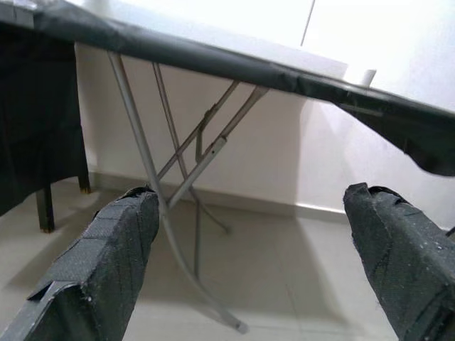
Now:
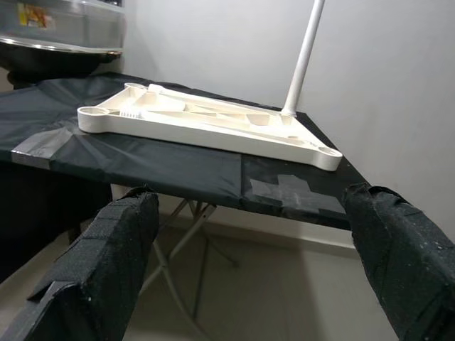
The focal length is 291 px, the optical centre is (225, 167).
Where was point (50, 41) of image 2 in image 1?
out of view
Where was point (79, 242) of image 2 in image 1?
on the gripper
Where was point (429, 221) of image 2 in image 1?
on the gripper
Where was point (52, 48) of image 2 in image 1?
out of view
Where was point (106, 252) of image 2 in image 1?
on the gripper
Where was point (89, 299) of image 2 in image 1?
on the gripper
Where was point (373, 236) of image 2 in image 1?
on the gripper
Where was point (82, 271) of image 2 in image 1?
on the gripper
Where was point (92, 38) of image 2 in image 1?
out of view
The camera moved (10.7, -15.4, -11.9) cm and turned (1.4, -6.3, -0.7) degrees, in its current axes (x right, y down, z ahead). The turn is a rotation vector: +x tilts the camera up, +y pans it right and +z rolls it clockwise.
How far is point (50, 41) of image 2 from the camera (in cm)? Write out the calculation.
Same point in image 1: out of view, so can't triangulate
Estimated depth ~ 94.4 cm
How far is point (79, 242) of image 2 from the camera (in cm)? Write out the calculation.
Same point in image 1: it moves with the camera, so can't triangulate
Estimated depth ~ 7.0 cm
